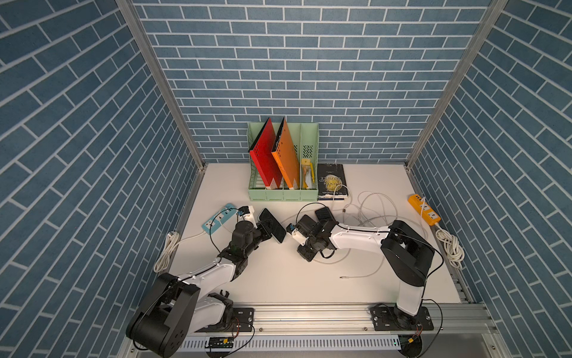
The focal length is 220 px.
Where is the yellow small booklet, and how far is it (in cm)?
(308, 171), 114.1 cm
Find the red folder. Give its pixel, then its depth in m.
(260, 150), 0.885 m
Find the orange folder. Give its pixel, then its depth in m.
(283, 152), 0.961 m
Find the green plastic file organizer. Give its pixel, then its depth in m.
(304, 137), 1.090 m
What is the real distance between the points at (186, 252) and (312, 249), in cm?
53.7
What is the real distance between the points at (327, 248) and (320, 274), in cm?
26.4
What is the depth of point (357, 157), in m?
1.244
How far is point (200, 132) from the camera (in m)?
1.113
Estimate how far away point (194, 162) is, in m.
1.226
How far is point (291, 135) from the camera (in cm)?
108.7
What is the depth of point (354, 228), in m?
0.609
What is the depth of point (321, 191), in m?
1.077
